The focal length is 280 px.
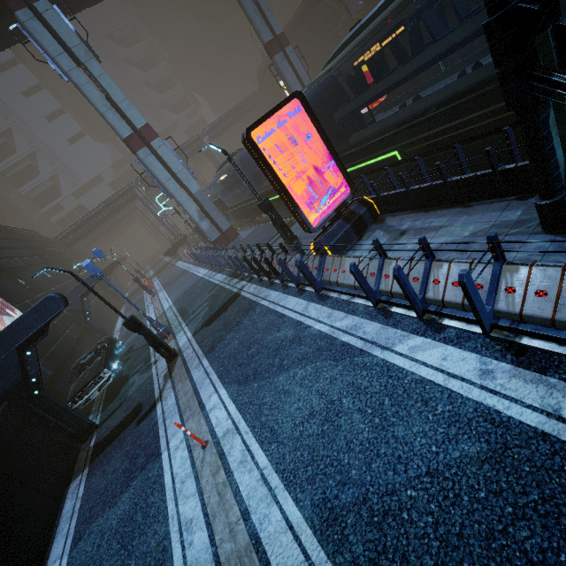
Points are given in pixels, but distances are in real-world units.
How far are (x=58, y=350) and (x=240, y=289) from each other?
35.6 ft

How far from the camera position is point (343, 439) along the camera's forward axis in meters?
4.68

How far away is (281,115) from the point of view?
28.9m

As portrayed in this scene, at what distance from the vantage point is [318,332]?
7262mm

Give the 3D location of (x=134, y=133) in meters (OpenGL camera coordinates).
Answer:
(-10.23, 10.29, -19.55)

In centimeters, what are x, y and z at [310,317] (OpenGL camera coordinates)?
(79, -99, -801)

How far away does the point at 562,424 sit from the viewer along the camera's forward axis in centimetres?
322

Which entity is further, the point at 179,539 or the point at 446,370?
the point at 179,539

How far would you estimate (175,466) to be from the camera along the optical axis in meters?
6.75

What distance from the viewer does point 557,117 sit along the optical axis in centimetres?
472

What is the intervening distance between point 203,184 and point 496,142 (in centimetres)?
6181

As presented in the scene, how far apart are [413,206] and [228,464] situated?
8.69 meters

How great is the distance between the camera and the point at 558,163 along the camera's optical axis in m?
4.71

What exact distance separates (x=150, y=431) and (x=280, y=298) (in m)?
5.82

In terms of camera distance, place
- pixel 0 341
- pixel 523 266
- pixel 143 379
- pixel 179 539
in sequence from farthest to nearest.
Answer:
pixel 143 379, pixel 0 341, pixel 179 539, pixel 523 266

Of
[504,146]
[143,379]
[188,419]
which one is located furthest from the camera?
[143,379]

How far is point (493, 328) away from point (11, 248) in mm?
31158

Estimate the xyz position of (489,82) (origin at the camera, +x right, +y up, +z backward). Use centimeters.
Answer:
(587, 569, -804)

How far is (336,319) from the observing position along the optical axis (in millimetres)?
7227

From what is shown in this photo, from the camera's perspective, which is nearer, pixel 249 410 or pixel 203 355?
pixel 249 410

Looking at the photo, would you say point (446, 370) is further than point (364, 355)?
No

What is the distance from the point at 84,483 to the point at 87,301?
1550 cm

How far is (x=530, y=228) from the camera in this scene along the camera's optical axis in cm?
562
